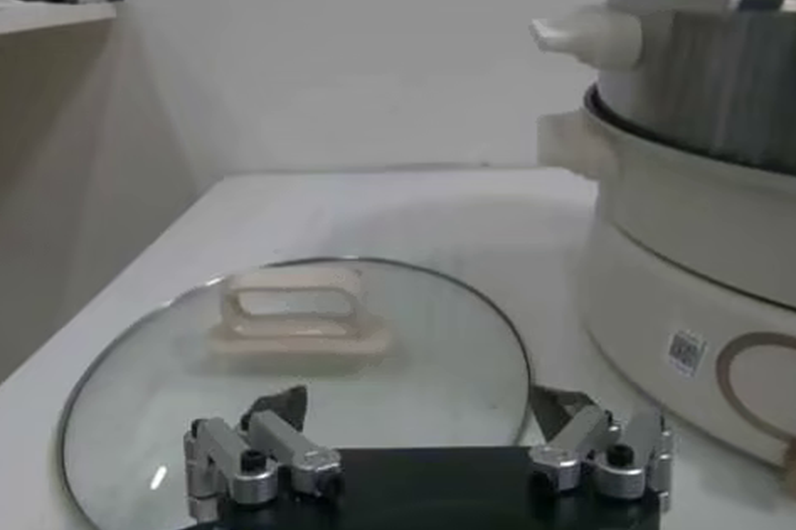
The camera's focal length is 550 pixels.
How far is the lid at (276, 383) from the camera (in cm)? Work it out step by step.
True span ≈ 28.7 cm
Opposite edges: (57, 439), (512, 324)
Span in pixels = √((512 - 57)² + (439 - 324)²) = 469 px
Distance = focal length · true span / span in pixels = 550 · 28.7 / 469 = 33.7 cm
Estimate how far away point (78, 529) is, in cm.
26.2
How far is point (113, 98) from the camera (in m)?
0.674
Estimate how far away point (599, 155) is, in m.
0.286
